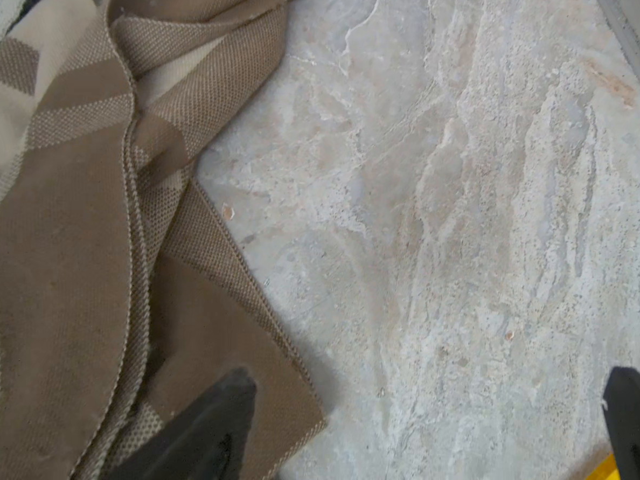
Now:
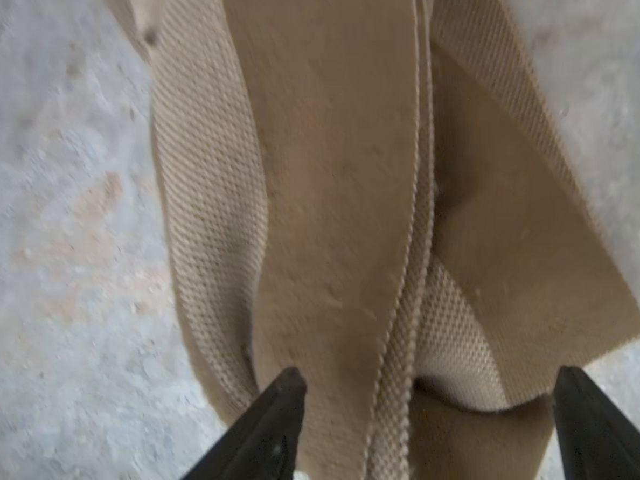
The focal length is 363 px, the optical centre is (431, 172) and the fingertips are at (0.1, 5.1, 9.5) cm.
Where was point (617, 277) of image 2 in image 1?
[303, 387]
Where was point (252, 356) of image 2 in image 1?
out of view
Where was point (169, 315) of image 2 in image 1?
out of view
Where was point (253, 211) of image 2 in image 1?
out of view
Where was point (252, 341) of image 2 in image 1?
out of view
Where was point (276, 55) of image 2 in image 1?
[27, 288]
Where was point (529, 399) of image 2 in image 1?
out of view
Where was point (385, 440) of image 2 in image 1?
out of view
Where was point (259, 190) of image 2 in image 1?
out of view
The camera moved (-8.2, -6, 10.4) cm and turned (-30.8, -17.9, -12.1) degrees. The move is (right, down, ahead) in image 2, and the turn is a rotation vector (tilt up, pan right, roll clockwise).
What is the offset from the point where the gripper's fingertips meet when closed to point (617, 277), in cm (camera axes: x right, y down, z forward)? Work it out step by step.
Same point in image 1: (303, 387)
Lens distortion: small
Corrected for the turn = (303, 387) rotated by (30.8, 17.9, 12.1) degrees = (416, 151)
Shift in x = 416 − 617 = -201 px
Pixels from centre = 416 − 431 = -15 px
Depth = (focal length × move right − pixels from centre × move ahead) ÷ shift = (363 × (-8.2) − (-15) × 10.4) ÷ (-201) = (-2976.6 − (-156)) ÷ (-201) = -2820.6 ÷ (-201) = 14.0 cm
Right of the camera ≈ 7.2 cm
Down from the camera ≈ 3.8 cm
Offset = (right, down, depth) − fingertips = (7.2, 3.8, 14.0) − (0.1, 5.1, 9.5) = (7.1, -1.3, 4.5) cm
Between the fingers? no
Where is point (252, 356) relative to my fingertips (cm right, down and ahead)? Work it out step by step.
Same point in image 1: out of view, so can't triangulate
Depth by eye ≈ 13.2 cm
Right of the camera ≈ -6.5 cm
Down from the camera ≈ 6.2 cm
Offset = (right, down, depth) − fingertips = (-6.5, 6.2, 13.2) − (0.1, 5.1, 9.5) = (-6.6, 1.1, 3.7) cm
Between the fingers? no
